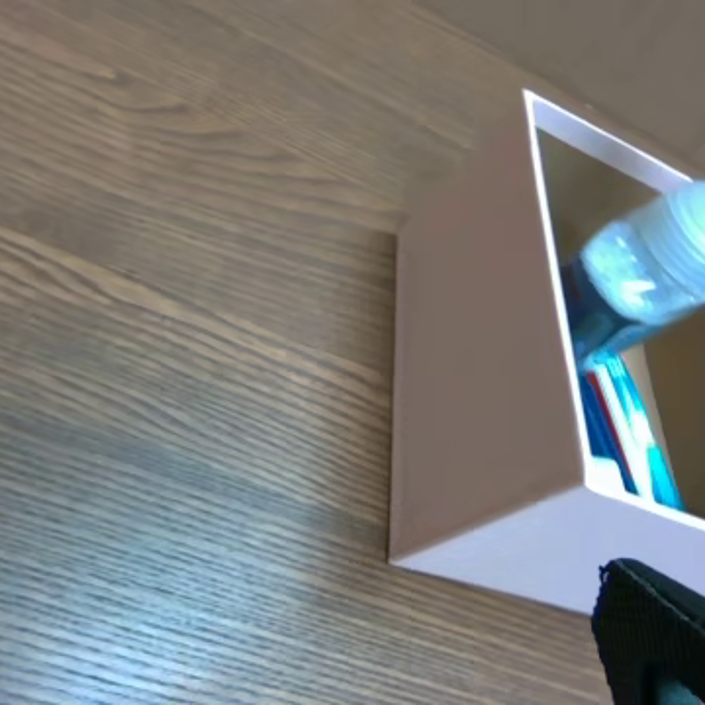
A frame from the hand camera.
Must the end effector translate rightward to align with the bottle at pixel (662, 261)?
yes
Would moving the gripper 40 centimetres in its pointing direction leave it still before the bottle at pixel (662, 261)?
no
